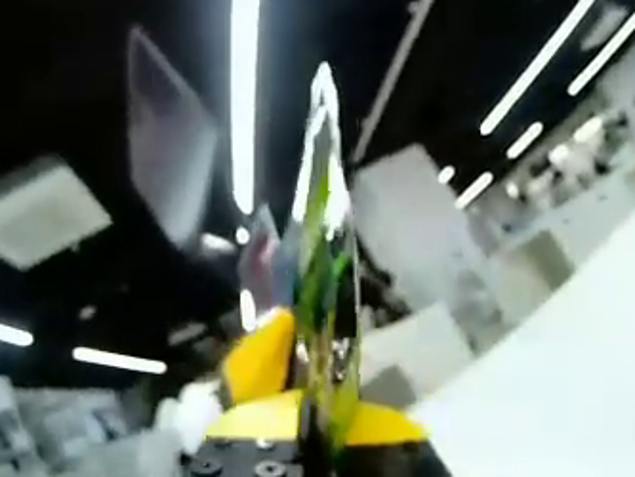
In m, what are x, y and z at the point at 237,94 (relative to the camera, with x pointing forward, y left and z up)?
(2.523, 0.533, 0.949)

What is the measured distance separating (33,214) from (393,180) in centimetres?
385.5

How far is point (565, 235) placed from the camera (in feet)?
8.469

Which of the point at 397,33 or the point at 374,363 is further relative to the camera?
the point at 397,33

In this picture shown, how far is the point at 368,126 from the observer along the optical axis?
4.254 metres

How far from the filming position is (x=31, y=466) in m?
3.181

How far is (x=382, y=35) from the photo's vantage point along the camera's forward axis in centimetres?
309.8

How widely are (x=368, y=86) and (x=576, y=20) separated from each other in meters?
2.827

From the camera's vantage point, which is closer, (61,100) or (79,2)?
(79,2)

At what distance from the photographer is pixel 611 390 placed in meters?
0.227

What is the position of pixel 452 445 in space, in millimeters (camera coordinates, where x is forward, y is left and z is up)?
(331, -126, -196)

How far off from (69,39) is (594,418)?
99.45 inches

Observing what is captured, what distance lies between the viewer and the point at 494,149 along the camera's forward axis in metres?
5.006

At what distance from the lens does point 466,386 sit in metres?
0.483

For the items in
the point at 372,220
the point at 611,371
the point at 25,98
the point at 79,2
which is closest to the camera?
the point at 611,371

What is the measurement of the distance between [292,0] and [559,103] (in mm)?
3985

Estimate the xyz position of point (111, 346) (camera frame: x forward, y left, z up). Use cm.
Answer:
(467.6, 268.4, -143.2)

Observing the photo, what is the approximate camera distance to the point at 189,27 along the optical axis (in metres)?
2.162

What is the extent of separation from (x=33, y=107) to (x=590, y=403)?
276.4cm

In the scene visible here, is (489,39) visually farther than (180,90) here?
Yes

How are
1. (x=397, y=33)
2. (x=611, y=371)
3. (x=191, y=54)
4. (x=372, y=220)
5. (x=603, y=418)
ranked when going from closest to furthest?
(x=603, y=418), (x=611, y=371), (x=191, y=54), (x=397, y=33), (x=372, y=220)

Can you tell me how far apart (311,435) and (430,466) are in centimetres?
3.0

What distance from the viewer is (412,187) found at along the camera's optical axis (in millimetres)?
4752
